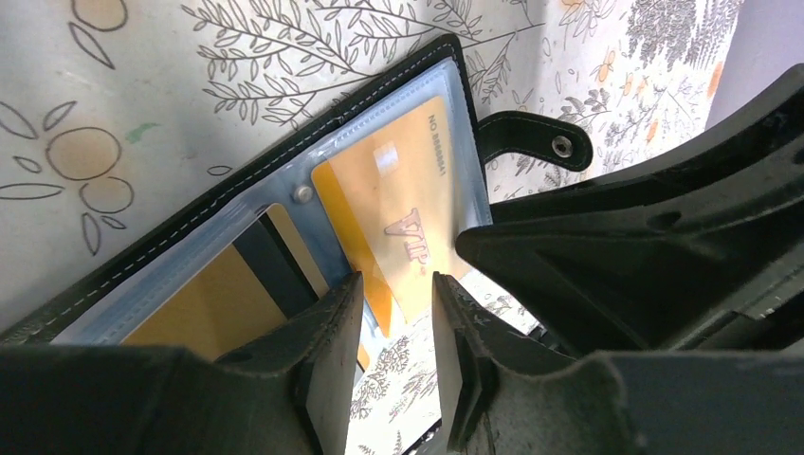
How far ahead, along the approach direction, is the yellow-orange credit card near (383, 184) from the gripper fingers in mm? No need to be exact.
21 mm.
